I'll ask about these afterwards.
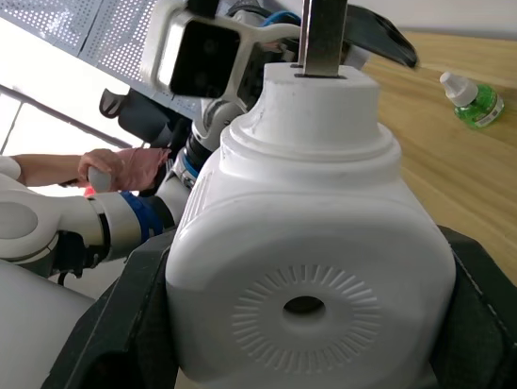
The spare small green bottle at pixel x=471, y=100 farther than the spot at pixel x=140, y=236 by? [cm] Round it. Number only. 8
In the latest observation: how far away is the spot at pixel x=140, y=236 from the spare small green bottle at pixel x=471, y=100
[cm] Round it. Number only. 41
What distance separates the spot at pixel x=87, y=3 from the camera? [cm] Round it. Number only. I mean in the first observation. 107
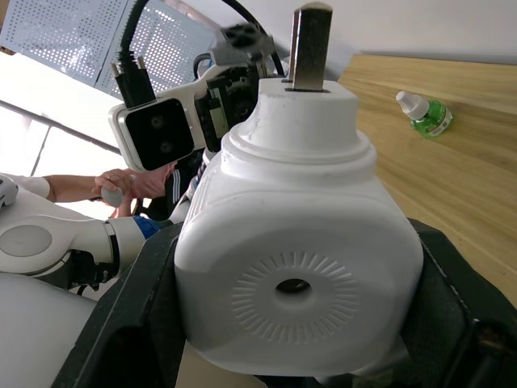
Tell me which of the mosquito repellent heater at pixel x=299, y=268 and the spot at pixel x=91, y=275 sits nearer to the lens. mosquito repellent heater at pixel x=299, y=268
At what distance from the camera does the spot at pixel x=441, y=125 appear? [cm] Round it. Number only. 45
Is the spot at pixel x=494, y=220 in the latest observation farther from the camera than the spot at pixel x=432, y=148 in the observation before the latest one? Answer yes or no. no
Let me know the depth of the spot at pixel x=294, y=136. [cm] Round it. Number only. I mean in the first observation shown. 7
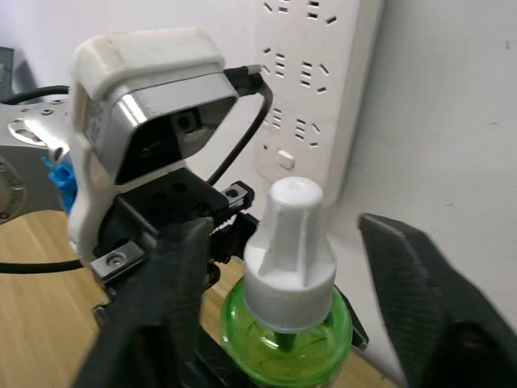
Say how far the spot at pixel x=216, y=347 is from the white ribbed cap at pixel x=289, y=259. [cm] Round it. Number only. 4
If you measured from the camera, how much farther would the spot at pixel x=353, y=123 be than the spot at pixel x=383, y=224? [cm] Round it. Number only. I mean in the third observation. 13
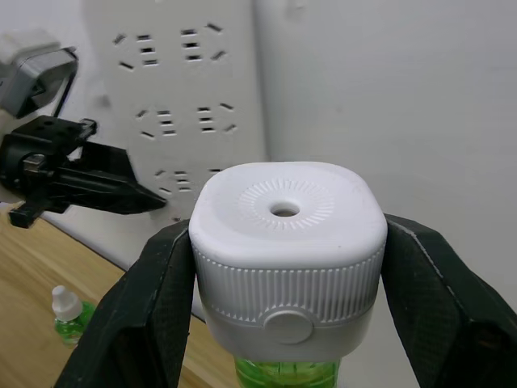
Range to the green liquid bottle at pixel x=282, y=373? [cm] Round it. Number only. 9
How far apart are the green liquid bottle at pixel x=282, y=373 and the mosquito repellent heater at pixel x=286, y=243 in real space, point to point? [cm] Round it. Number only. 4
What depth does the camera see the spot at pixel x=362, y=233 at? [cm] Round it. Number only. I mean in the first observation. 6
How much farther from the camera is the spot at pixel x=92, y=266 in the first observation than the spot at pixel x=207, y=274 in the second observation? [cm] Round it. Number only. 26
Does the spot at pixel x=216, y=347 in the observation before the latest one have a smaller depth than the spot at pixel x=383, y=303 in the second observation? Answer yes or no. no
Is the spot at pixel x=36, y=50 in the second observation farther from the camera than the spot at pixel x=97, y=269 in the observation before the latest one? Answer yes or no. yes
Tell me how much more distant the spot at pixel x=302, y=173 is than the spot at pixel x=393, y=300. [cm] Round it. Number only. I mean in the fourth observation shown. 3
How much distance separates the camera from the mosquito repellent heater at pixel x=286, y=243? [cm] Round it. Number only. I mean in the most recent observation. 8
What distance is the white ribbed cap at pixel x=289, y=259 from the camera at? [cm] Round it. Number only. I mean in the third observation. 9
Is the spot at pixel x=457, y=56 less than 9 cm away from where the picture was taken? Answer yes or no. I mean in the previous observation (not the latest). no
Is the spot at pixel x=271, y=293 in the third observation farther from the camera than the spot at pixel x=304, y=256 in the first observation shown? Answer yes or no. yes
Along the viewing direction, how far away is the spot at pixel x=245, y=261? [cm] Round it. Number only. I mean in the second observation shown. 7
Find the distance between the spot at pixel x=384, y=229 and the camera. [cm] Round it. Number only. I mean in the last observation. 8
